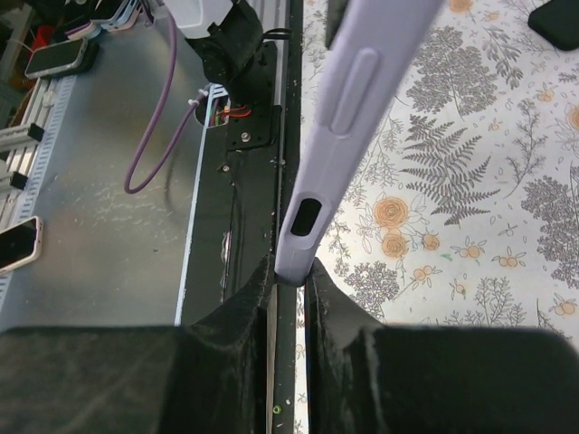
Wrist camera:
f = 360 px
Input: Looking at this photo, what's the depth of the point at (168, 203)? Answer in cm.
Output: 52.8 centimeters.
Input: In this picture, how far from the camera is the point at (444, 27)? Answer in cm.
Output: Close to 48.9 centimeters.
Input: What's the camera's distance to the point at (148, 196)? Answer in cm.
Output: Roughly 54.6 centimeters from the viewpoint.
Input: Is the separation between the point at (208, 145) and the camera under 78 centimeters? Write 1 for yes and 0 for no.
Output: 1
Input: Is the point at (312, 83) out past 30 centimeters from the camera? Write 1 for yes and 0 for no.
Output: 1
